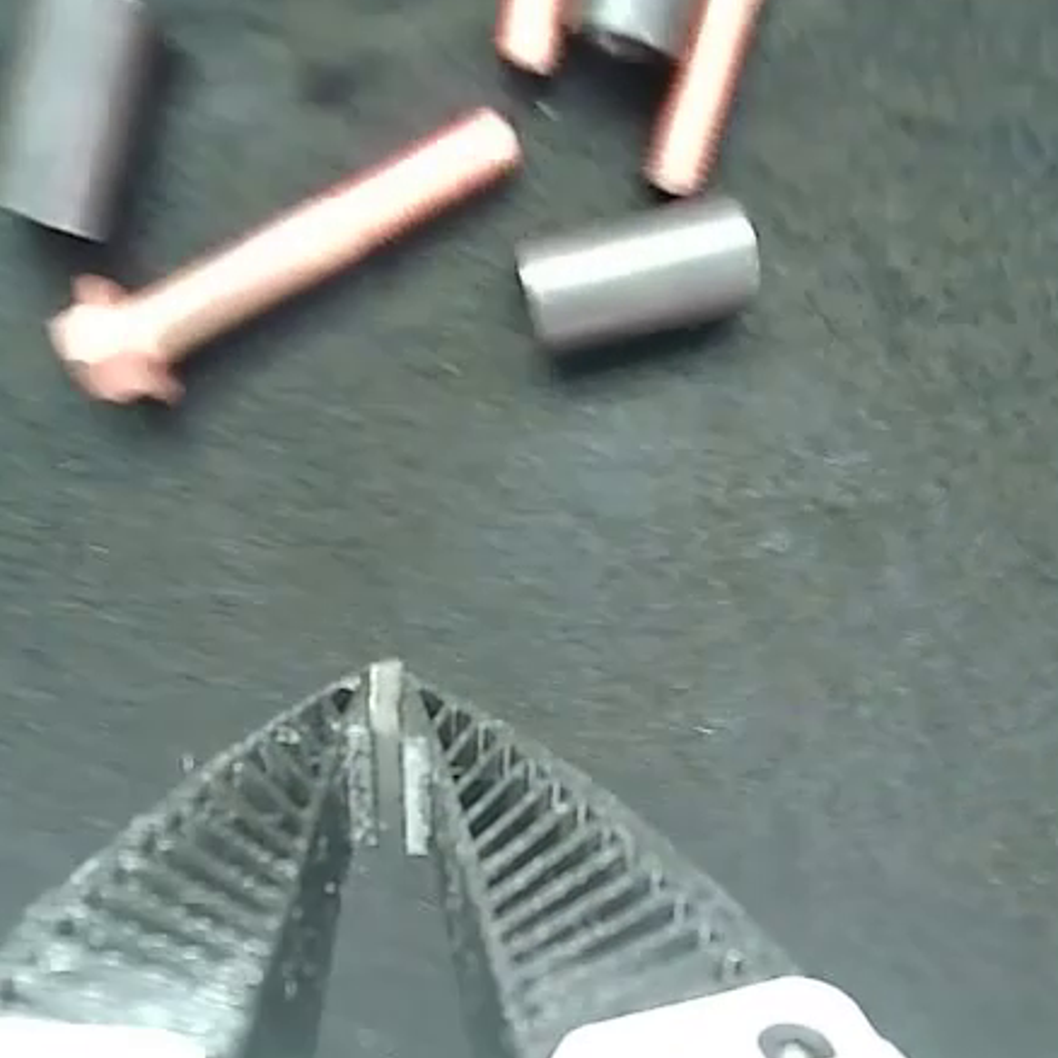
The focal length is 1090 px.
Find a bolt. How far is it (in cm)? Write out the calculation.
Position in the image: (286, 252)
Opposite edges: (66, 365), (508, 176)
Apparent span = sqrt((508 - 66)^2 + (365 - 176)^2) = 481 px
True span ≈ 7.8 cm
Depth = focal length * true span / apparent span = 1090 * 7.8 / 481 = 17.7 cm
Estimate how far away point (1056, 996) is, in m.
0.206
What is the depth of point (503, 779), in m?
0.112
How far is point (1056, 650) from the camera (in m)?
0.190
